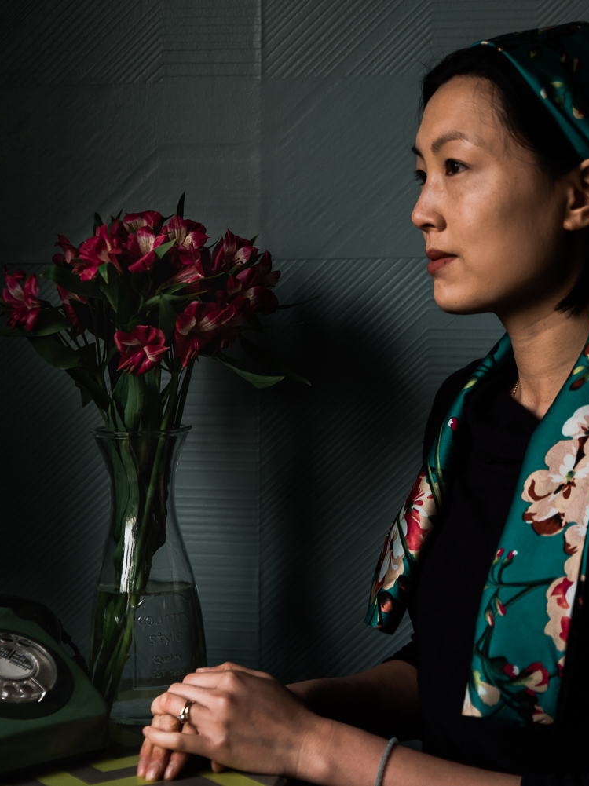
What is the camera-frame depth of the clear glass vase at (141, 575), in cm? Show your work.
Edges: (148, 432), (147, 724)
Physical span across the line of sight ≈ 34.8 cm
Span in pixels = √((148 - 147)² + (724 - 432)²) = 292 px
Focal length ≈ 860 px
Distance = focal length × physical span / span in pixels = 860 × 34.8 / 292 = 102.5 cm
